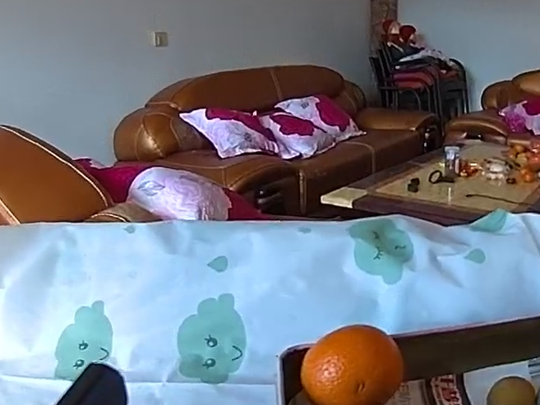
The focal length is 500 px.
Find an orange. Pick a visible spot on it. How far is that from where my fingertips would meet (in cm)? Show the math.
Where the fingertips would meet: pixel (331, 356), depth: about 13.1 cm
Orange: pixel (353, 365), depth: about 21.0 cm
Ahead = object depth - fingertip depth = 21.0 - 13.1 = 7.9 cm
Right of the fingertips: about 0.9 cm
Down from the fingertips: about 2.6 cm
Total distance = sqrt(ahead^2 + right^2 + down^2) = sqrt(7.9^2 + 0.9^2 + 2.6^2) = 8.4 cm
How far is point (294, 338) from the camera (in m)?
0.307
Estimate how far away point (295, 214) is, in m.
2.370
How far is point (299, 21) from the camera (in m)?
3.684
